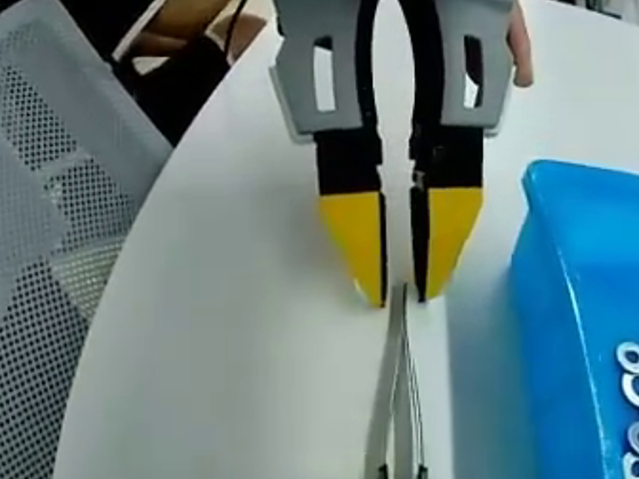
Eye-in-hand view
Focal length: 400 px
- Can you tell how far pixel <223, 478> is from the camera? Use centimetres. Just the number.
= 12.0
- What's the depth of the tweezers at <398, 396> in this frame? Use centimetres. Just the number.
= 13.3
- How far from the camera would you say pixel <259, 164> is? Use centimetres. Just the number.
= 23.4
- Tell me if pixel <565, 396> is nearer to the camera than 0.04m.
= No
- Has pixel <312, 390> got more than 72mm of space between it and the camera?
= Yes
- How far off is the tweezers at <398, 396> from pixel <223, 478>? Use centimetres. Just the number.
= 7.0
